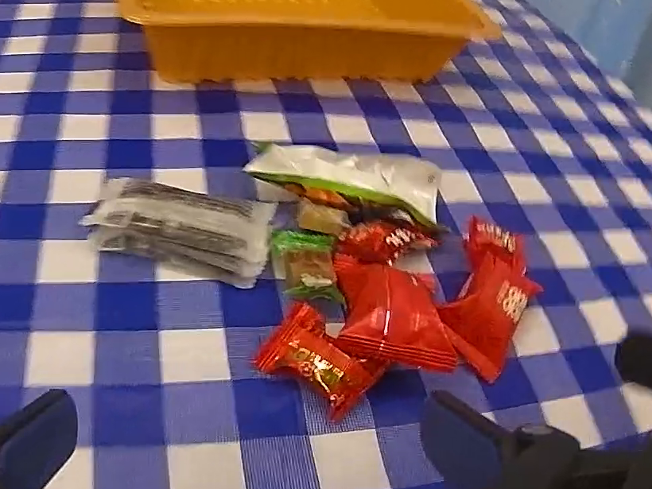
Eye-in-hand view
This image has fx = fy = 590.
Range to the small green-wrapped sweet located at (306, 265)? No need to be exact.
roughly 27 cm

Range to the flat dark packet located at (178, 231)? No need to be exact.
roughly 27 cm

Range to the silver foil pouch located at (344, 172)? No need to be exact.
roughly 31 cm

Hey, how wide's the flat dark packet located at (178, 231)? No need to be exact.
roughly 4 cm

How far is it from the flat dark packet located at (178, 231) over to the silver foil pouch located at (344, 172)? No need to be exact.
roughly 10 cm

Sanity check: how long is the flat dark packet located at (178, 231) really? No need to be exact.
roughly 9 cm

